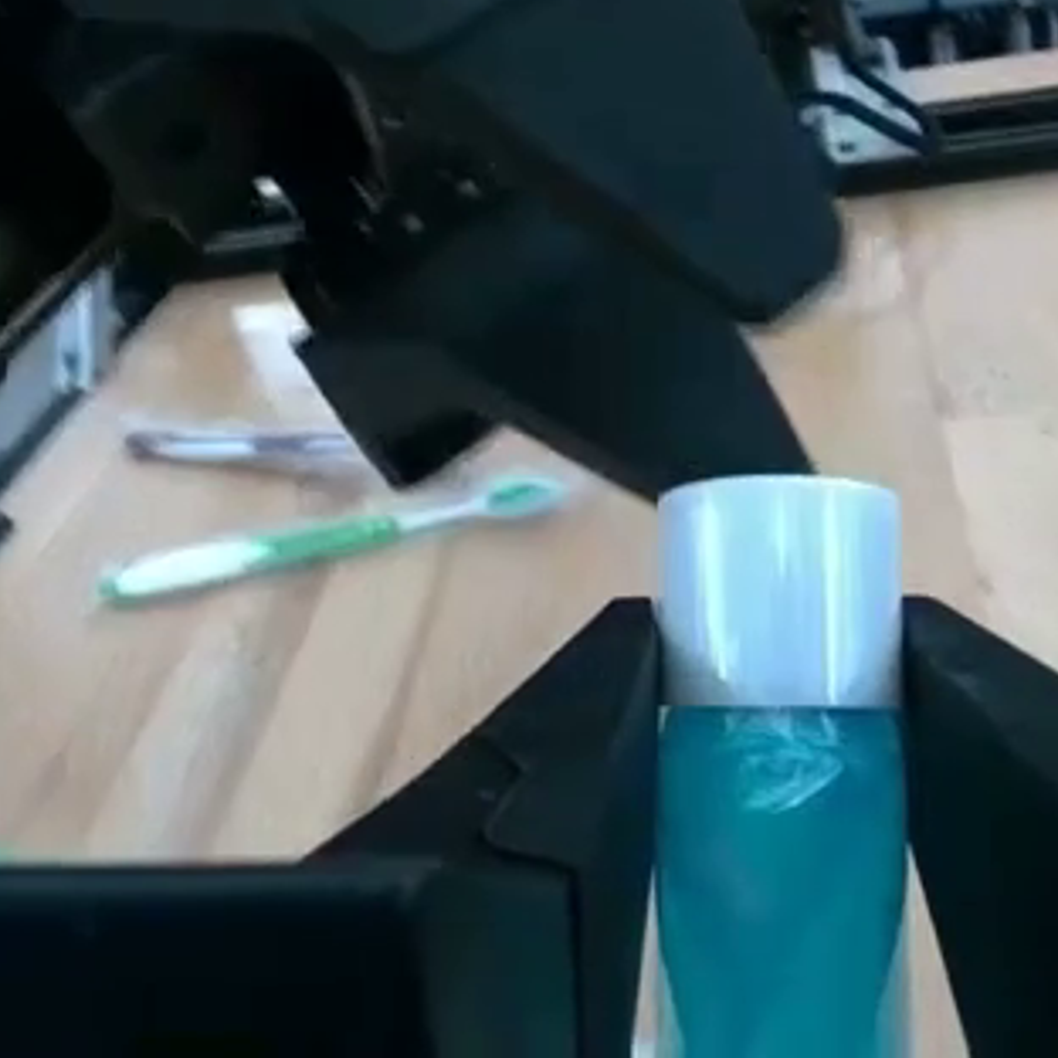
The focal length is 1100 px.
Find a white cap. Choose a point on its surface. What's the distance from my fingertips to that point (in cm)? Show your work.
Where the fingertips would meet: at (770, 639), depth ~ 10.9 cm
White cap: at (781, 584), depth ~ 9.2 cm
Forward = object depth - fingertip depth = 9.2 - 10.9 = -1.7 cm
Right of the fingertips ~ -0.1 cm
Down from the fingertips ~ -0.7 cm
Straight-line distance = sqrt(forward**2 + right**2 + down**2) = sqrt((-1.7)**2 + (-0.1)**2 + (-0.7)**2) = 1.8 cm
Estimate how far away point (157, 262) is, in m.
0.651
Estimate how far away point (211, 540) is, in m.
0.447
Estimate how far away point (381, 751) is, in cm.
34.3
